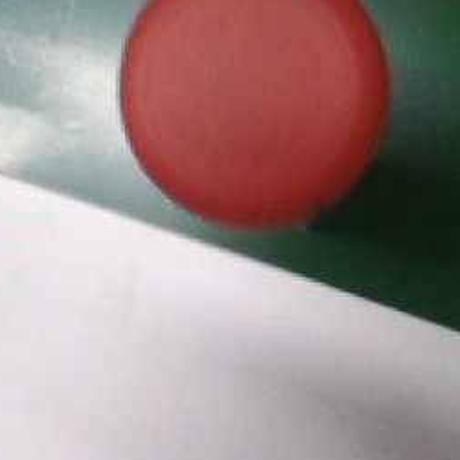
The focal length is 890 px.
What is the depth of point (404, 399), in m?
0.255
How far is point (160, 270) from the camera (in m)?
0.267
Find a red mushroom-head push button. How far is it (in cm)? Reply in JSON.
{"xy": [258, 86], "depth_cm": 8.7}
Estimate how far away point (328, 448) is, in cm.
25.9
